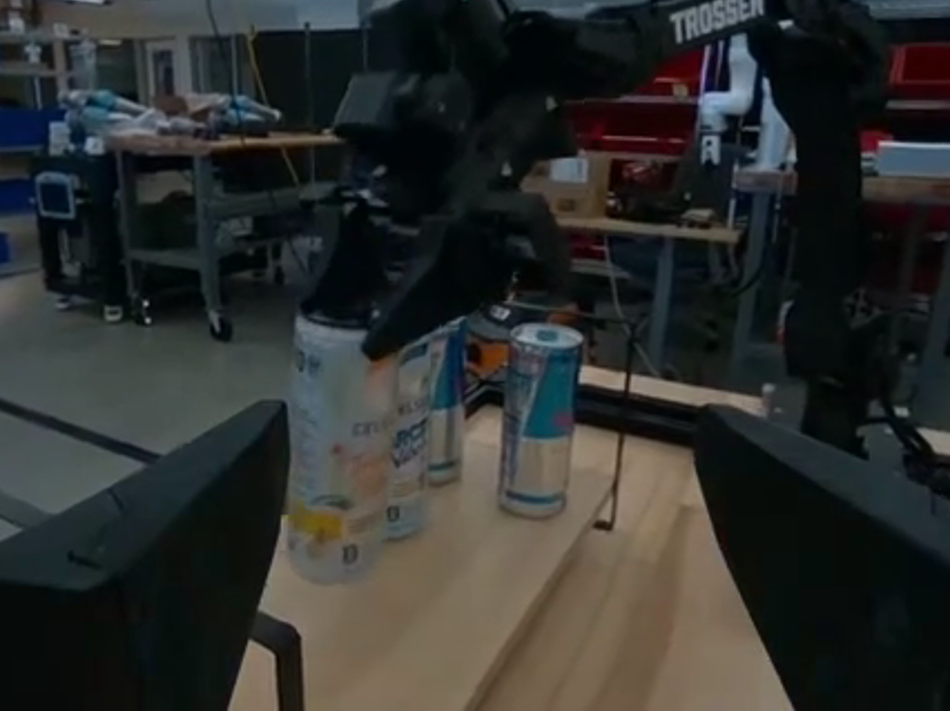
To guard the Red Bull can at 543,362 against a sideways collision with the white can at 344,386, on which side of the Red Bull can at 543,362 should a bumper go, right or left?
Left.
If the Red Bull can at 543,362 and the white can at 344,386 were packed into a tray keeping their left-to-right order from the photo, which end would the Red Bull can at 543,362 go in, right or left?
Right.
